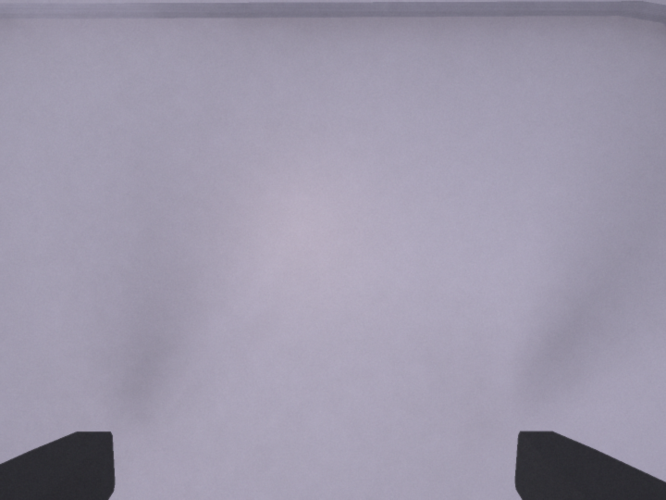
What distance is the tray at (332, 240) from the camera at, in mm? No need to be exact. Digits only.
103
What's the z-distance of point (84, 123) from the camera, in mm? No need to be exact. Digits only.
98
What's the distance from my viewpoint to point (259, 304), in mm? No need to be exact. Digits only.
103
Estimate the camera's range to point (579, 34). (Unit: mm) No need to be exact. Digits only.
101
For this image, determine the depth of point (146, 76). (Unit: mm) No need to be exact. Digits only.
98
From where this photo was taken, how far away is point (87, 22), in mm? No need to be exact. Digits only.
96
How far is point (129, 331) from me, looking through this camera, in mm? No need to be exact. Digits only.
102
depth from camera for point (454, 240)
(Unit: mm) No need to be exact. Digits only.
104
